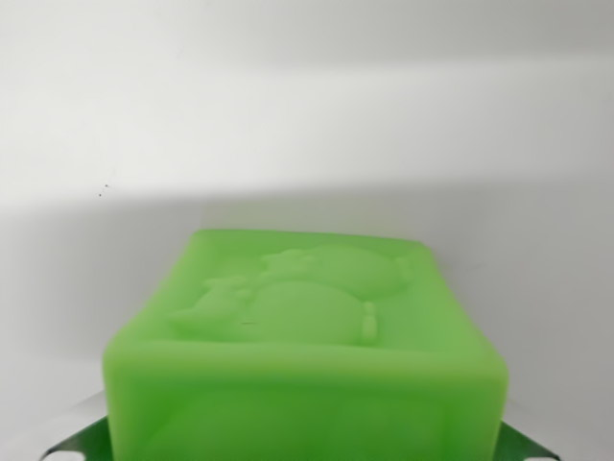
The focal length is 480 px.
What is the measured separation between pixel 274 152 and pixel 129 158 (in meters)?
0.032

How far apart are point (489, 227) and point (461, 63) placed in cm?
3.6

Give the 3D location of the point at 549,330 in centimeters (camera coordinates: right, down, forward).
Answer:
(5.6, 2.4, 11.7)

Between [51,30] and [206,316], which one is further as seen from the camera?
[51,30]

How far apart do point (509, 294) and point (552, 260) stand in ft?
0.040

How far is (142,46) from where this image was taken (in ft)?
0.325

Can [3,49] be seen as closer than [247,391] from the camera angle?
No

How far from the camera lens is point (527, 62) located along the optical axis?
0.327 feet

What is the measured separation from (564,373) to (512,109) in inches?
2.60

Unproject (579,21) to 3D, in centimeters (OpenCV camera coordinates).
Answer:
(5.3, -4.2, 9.7)

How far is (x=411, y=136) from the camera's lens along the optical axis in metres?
0.104

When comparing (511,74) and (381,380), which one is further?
(511,74)

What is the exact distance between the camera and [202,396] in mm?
68

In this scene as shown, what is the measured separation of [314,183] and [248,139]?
17mm

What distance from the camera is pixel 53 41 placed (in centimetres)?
9.9

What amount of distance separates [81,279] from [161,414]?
2.26 inches

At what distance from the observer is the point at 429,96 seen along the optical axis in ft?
0.334

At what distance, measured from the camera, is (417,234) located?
110 mm

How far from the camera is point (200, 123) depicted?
0.104 m

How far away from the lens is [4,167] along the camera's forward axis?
106 millimetres

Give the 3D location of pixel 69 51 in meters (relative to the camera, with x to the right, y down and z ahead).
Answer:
(-0.050, -0.037, 0.100)
